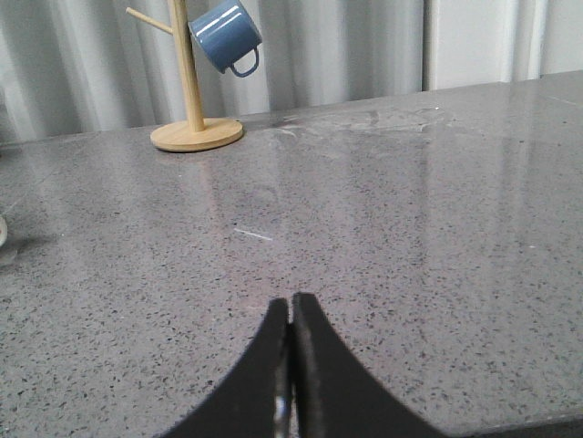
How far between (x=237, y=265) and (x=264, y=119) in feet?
1.348

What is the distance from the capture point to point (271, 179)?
43.4 centimetres

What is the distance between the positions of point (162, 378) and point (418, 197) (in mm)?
245

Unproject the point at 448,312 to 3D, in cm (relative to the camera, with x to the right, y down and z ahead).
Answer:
(8.0, 5.3, 23.3)

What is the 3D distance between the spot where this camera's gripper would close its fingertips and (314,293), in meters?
0.138

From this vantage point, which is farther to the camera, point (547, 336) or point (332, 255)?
point (332, 255)

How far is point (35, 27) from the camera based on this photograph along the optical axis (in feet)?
2.107

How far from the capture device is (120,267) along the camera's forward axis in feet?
0.991

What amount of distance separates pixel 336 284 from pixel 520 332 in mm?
96

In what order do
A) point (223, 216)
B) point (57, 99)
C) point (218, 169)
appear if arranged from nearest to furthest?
1. point (223, 216)
2. point (218, 169)
3. point (57, 99)

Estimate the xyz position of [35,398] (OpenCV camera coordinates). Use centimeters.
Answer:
(-12.0, 8.7, 20.8)

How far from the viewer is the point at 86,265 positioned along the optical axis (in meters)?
0.310

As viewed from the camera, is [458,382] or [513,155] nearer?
[458,382]

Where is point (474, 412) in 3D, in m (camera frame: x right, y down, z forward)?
(0.071, 0.080, 0.177)

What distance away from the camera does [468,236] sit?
11.87 inches

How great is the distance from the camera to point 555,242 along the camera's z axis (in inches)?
11.18

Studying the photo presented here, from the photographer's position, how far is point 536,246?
0.281 m

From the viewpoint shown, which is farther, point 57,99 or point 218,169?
point 57,99

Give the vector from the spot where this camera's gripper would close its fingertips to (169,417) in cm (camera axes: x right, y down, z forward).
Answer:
(-5.3, 5.5, 7.0)

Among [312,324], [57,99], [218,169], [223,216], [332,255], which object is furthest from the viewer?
[57,99]

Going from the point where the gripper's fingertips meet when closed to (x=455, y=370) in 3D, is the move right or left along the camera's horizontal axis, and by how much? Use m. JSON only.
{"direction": "right", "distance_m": 0.070}

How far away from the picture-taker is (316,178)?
42.7 cm

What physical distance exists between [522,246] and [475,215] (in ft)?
0.166

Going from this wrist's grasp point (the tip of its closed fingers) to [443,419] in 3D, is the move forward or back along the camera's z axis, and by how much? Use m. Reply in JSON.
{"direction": "forward", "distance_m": 0.059}

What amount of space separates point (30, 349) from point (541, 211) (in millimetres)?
336

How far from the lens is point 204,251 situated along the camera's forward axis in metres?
0.311

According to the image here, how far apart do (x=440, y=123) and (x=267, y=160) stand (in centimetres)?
23.0
